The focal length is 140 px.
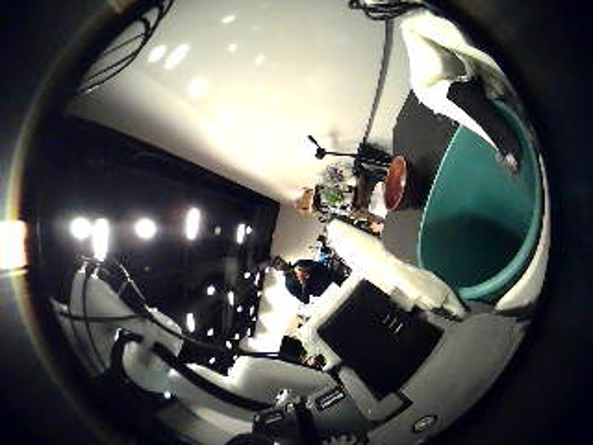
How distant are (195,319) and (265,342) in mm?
4843

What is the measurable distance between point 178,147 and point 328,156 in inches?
76.10

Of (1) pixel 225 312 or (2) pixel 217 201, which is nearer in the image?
(2) pixel 217 201

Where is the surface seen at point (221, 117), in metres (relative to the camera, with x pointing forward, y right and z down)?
(0.915, -0.600, -0.834)

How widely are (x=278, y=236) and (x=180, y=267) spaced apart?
15.757 ft

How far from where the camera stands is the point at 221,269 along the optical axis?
401.2 cm

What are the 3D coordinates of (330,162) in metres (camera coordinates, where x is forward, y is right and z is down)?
(1.510, 0.414, -0.645)

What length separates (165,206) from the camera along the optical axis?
7.212 ft

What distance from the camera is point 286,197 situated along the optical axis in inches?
169.85

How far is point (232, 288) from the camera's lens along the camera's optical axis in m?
4.262

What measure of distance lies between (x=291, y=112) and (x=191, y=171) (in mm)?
2842

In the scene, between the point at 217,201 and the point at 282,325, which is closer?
the point at 217,201

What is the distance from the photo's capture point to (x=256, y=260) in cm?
590.3

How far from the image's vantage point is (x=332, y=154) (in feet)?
3.686

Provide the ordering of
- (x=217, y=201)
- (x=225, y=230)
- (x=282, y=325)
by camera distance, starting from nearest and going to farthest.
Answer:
(x=217, y=201) < (x=225, y=230) < (x=282, y=325)

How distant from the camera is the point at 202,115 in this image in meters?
0.867

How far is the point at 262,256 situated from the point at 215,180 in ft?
13.613

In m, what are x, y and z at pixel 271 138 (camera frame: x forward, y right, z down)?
(1.209, -0.216, -0.763)

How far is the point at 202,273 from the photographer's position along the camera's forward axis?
3325mm

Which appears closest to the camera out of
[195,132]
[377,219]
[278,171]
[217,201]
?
[195,132]

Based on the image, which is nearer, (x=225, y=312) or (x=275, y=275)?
(x=225, y=312)

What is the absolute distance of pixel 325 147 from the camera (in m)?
1.226

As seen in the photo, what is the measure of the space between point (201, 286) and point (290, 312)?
14.579ft
